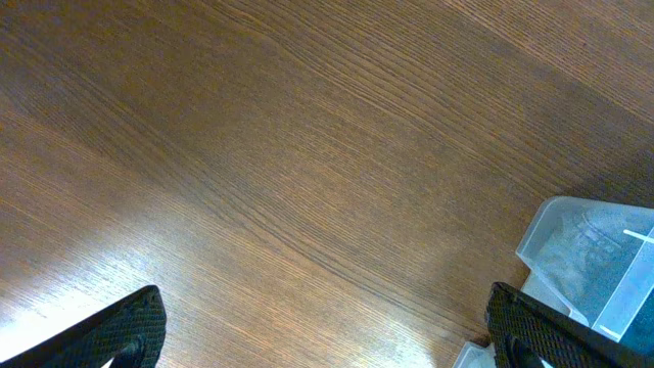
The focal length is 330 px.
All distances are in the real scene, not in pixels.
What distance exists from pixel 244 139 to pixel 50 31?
0.694 ft

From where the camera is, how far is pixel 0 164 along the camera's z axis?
1.104 ft

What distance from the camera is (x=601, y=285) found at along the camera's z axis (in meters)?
0.22

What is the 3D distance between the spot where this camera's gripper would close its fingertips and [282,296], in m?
0.27

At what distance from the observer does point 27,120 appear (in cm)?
32.8

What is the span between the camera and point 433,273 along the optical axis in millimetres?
331

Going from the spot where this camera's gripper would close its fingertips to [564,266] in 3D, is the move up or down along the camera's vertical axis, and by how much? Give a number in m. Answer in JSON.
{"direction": "down", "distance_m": 0.030}

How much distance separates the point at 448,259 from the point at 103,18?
403mm

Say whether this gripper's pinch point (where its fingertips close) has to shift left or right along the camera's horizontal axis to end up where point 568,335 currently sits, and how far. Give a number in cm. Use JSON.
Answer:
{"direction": "right", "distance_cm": 4.8}

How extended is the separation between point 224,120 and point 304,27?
0.11 meters

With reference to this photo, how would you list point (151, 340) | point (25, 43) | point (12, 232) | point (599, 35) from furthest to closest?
point (12, 232), point (25, 43), point (599, 35), point (151, 340)

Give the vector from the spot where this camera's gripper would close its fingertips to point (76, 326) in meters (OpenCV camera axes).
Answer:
(-0.053, -0.004, -0.025)

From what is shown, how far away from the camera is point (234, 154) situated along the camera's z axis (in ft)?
1.06

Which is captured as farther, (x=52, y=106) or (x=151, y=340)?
(x=52, y=106)

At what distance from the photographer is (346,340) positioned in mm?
347

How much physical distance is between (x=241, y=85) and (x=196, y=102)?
0.05 metres

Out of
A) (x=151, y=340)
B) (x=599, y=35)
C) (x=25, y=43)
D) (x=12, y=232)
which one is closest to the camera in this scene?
(x=151, y=340)

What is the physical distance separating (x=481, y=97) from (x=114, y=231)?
1.267ft

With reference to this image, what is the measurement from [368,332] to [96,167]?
325 millimetres

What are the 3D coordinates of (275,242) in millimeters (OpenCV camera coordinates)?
(-54, 58, 334)

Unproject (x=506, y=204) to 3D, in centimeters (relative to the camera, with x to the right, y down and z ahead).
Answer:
(17.1, 1.9, 31.7)

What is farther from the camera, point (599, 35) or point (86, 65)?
point (86, 65)

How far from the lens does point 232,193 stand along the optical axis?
329mm

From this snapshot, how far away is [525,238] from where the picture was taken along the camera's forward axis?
1.050 ft

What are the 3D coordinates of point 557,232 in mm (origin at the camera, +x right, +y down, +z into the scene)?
(201, 42, 289)

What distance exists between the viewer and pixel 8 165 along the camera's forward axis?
0.34 metres
